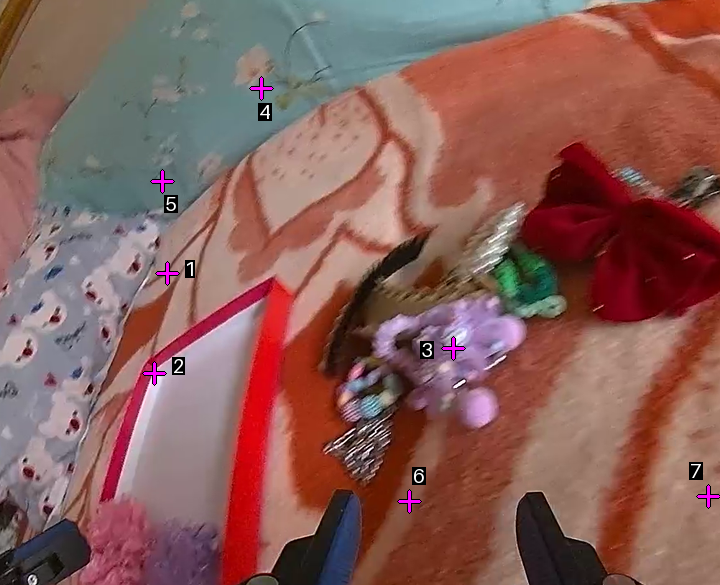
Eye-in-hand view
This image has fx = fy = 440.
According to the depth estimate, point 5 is 69.6 cm from the camera.
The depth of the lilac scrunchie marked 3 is 21.4 cm.
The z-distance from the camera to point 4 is 56.2 cm.
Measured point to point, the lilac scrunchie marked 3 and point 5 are 65.8 cm apart.
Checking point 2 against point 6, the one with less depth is point 6.
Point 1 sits 66.2 cm from the camera.
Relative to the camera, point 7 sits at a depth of 9.9 cm.
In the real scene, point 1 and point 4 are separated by 31.1 cm, point to point.
